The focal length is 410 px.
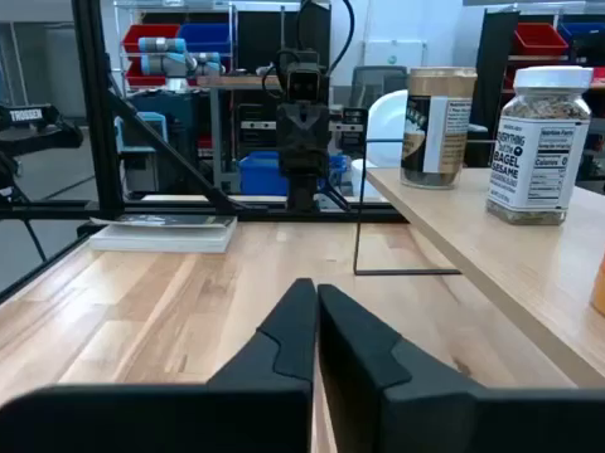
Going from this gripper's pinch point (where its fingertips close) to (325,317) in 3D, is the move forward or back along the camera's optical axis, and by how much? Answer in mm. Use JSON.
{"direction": "back", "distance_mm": 23}

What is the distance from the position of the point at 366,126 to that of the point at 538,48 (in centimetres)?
481.6

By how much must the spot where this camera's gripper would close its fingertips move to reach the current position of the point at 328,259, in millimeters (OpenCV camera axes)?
(33, 29, 494)

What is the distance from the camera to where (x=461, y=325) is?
448mm

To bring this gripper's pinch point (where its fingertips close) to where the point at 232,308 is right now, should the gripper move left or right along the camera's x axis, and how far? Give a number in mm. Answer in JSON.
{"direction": "left", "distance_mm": 85}

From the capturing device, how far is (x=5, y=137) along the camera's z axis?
723 millimetres

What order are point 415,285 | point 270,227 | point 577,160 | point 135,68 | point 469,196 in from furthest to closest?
point 135,68 → point 270,227 → point 415,285 → point 469,196 → point 577,160

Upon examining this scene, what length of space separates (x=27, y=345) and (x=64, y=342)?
0.04 meters

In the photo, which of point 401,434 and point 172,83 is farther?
point 172,83

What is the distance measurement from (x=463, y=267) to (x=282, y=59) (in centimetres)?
49.0

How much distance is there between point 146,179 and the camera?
2.78 m

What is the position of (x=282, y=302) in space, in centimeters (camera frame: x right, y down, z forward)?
(-0.4, 1.7, 9.0)

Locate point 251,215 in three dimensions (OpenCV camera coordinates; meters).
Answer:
(-0.096, -0.020, 0.760)

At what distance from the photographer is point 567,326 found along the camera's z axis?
0.584 ft

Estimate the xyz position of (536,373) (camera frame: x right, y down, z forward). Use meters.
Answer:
(0.209, 0.132, 0.376)

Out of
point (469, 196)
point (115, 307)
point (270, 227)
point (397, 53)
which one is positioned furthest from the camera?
point (397, 53)

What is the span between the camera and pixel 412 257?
62.0 cm

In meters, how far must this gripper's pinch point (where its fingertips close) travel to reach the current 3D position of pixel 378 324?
0.03

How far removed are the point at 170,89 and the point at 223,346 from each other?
2421mm

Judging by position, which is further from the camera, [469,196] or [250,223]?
[250,223]

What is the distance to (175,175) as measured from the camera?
9.768ft

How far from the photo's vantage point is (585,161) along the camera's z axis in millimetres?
4253

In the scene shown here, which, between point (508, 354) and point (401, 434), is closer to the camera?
point (401, 434)

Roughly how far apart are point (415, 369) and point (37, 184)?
4.51 meters

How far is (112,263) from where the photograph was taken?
0.57 metres

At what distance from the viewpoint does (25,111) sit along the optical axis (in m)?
0.73

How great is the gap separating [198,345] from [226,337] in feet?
0.09
